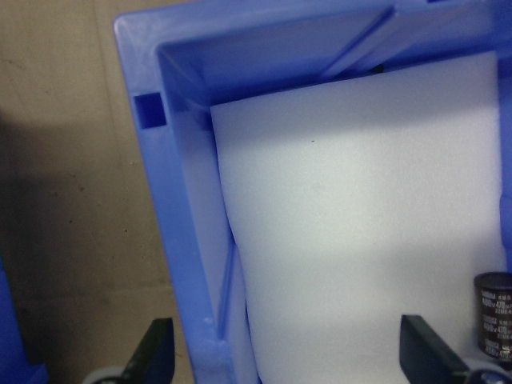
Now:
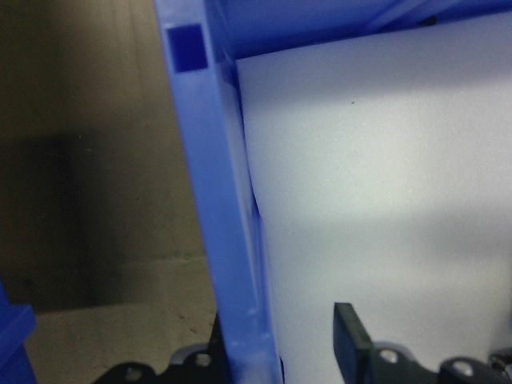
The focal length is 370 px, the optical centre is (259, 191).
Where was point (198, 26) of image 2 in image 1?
[158, 93]
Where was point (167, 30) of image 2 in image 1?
[134, 97]
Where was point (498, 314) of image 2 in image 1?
[460, 331]
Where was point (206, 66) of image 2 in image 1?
[165, 124]
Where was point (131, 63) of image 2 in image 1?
[120, 110]
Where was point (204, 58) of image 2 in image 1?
[164, 117]
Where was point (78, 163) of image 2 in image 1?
[72, 199]
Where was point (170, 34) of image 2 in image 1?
[136, 100]
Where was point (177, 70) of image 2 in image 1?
[142, 127]
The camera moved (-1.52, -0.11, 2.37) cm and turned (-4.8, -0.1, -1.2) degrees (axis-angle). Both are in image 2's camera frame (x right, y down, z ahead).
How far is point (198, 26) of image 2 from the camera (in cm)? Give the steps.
Same point in image 1: (158, 93)
Lens distortion: small
Without the rotation = (158, 93) rotated by (4.8, 0.1, 1.2) degrees = (158, 57)
Disparity in x = 158 - 198 = -40 px
Pixels from centre = 158 - 259 = -101 px
Depth = (focal length * move right - pixels from centre * move ahead) / disparity = (370 * (-1.52) - (-101) * 2.37) / (-40) = (-562.4 - (-239.37)) / (-40) = -323.03 / (-40) = 8.1 cm
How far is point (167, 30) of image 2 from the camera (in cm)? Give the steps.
Same point in image 1: (134, 97)
Lens distortion: small
Without the rotation = (134, 97) rotated by (4.8, 0.1, 1.2) degrees = (134, 61)
Disparity in x = 134 - 167 = -33 px
Pixels from centre = 134 - 259 = -125 px
Depth = (focal length * move right - pixels from centre * move ahead) / disparity = (370 * (-1.52) - (-125) * 2.37) / (-33) = (-562.4 - (-296.25)) / (-33) = -266.15 / (-33) = 8.1 cm
